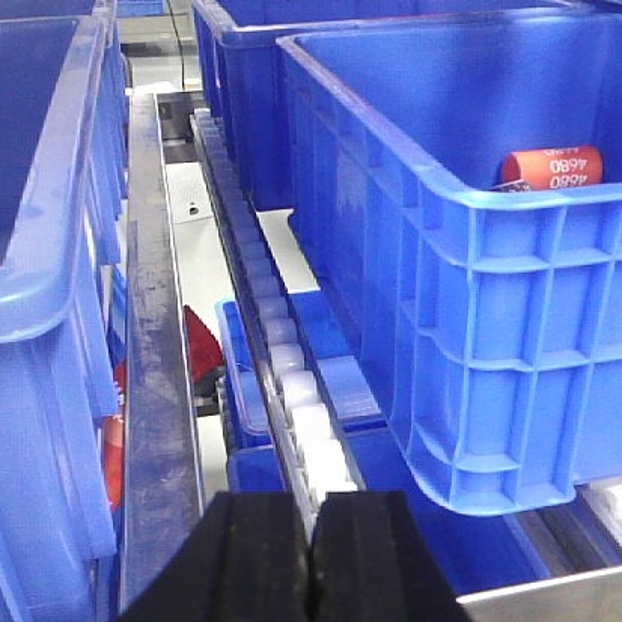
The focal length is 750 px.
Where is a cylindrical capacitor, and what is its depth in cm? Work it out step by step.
Position in the image: (548, 169)
Edges: (501, 172), (602, 165)
Size in the image = sqrt((602 - 501)**2 + (172 - 165)**2) = 101 px
Real size ~ 9.0 cm
Depth = focal length * real size / size in the image = 750 * 9.0 / 101 = 66.8 cm
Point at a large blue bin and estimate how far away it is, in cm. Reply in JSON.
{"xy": [244, 89], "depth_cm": 63.5}
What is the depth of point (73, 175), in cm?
27.9
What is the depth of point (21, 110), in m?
0.579
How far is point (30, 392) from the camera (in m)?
0.236
